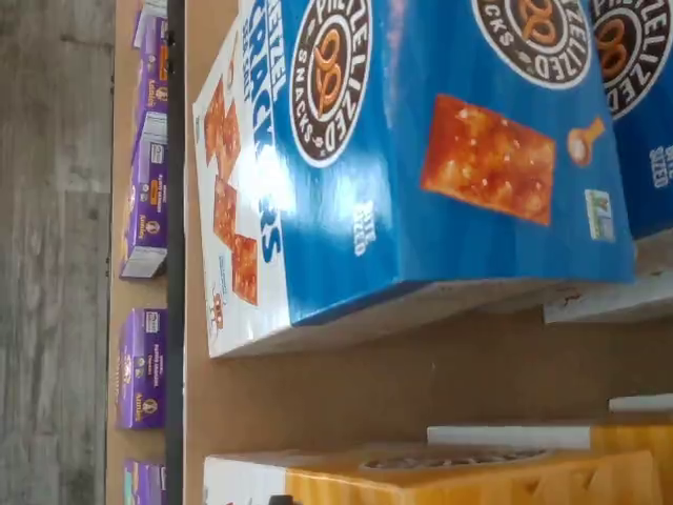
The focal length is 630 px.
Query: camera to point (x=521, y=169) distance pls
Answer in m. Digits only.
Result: 0.153
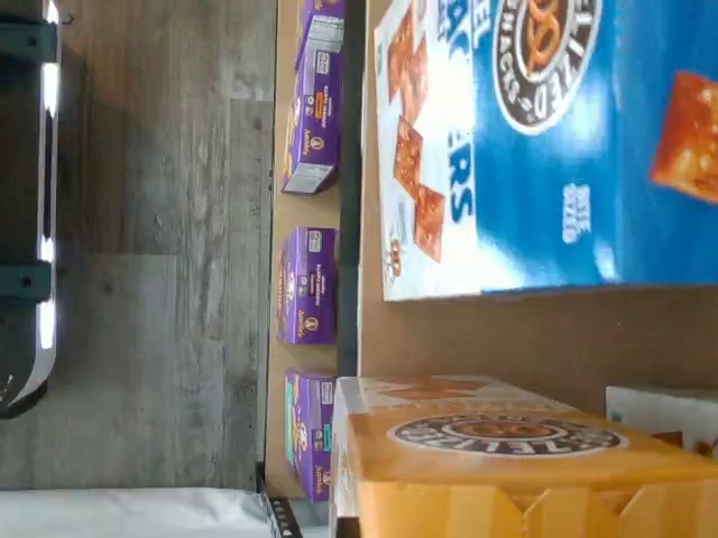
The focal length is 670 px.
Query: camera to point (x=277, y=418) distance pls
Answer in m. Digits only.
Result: 0.985
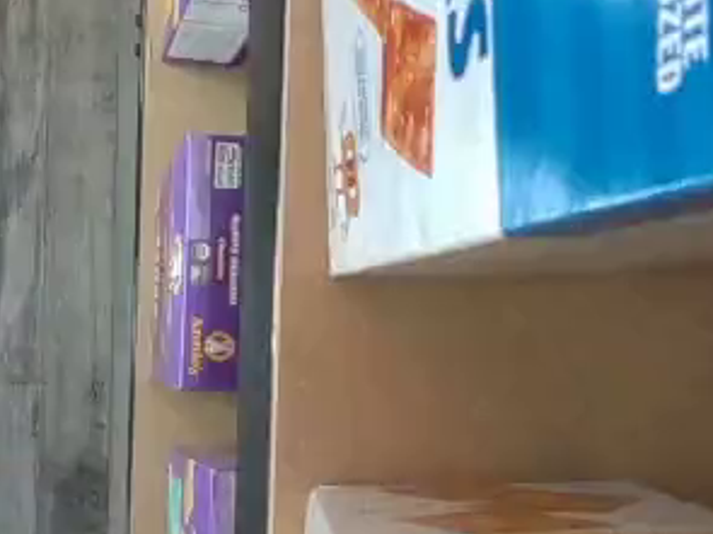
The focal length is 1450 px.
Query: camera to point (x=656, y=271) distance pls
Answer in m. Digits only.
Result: 0.346
